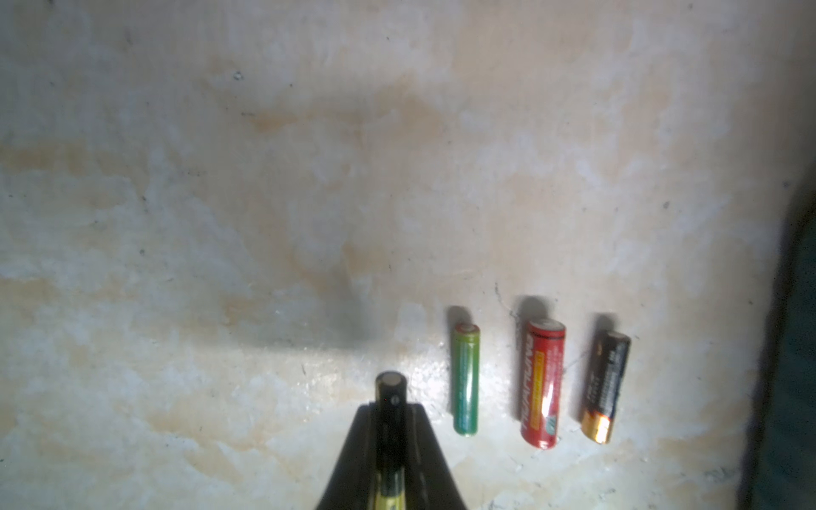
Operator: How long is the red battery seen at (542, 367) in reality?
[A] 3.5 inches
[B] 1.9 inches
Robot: [B] 1.9 inches
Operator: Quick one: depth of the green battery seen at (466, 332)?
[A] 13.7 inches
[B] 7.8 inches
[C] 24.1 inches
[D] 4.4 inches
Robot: [D] 4.4 inches
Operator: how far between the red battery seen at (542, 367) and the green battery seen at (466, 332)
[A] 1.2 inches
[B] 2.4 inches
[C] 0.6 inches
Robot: [A] 1.2 inches
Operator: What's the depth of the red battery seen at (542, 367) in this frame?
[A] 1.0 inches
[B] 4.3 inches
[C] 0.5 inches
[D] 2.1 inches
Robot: [B] 4.3 inches
